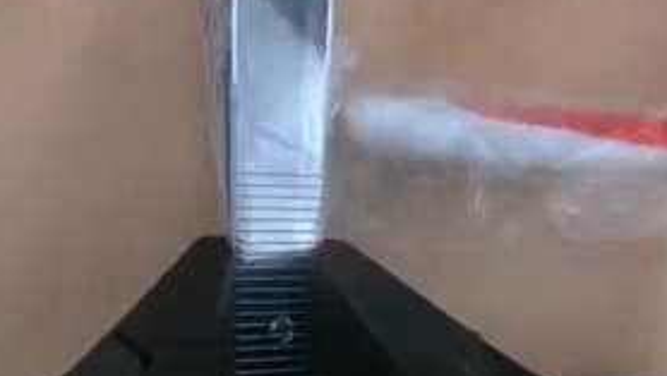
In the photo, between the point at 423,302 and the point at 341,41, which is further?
the point at 341,41

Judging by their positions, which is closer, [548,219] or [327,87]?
[327,87]

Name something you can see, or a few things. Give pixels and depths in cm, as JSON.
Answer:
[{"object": "red-handled toothbrush", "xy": [649, 137], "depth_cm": 12.9}]

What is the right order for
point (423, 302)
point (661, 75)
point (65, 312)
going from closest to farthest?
point (423, 302) < point (65, 312) < point (661, 75)

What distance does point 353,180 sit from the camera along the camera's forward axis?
11.9 cm

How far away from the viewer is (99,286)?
109 millimetres

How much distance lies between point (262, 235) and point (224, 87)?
0.065 ft

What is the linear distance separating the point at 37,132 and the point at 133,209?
1.8cm

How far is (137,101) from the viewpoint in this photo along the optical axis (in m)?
0.113

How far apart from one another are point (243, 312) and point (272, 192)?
0.051 ft

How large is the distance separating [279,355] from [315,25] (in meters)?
0.043

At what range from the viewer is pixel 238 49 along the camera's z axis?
0.100m

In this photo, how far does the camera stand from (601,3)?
0.429 ft

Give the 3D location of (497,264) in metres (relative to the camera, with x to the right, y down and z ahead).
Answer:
(0.024, 0.011, 0.122)

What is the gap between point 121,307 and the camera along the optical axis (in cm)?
10.9

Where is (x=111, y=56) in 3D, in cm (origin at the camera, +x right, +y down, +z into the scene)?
(-3.3, -2.0, 11.3)

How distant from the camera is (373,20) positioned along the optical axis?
0.401 ft

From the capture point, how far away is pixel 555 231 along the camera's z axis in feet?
0.409
